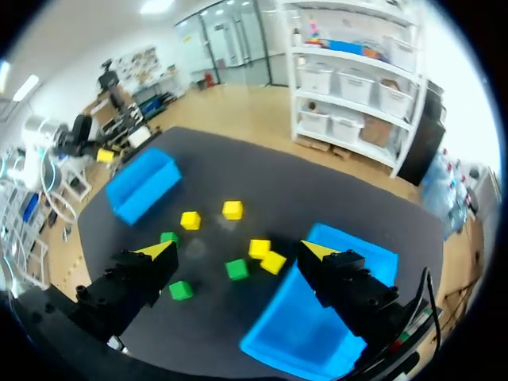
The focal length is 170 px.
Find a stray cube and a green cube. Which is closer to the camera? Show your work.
Stray cube: pixel (233, 208), depth ≈ 34.6 cm
Green cube: pixel (236, 267), depth ≈ 26.1 cm
Depths: 26.1 < 34.6
Answer: green cube
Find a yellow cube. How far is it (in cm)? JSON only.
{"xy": [272, 263], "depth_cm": 25.5}
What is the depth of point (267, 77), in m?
3.00
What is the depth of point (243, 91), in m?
3.01
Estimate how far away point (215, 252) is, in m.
0.32
